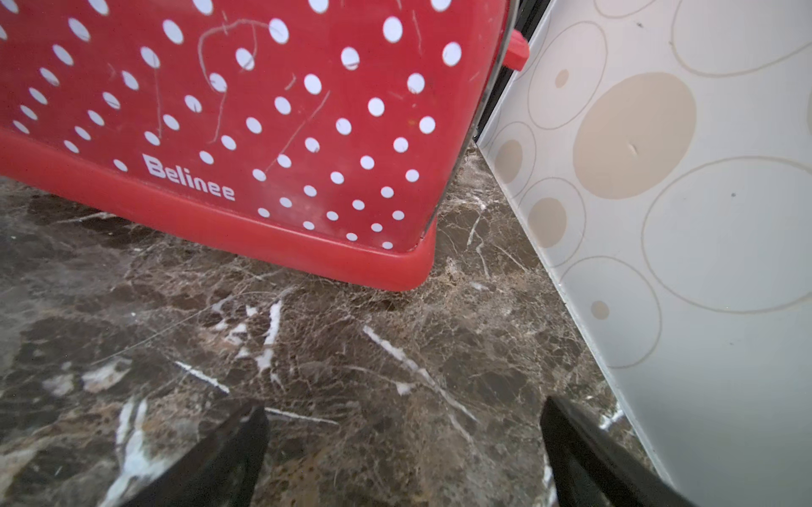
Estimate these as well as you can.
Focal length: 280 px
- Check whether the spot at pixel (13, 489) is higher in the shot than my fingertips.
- no
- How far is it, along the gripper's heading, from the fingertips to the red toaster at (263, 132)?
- about 6.7 centimeters
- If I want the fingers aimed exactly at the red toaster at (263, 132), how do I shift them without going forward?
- left: 6.2 centimeters; up: 7.7 centimeters
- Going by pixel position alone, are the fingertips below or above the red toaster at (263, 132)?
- below
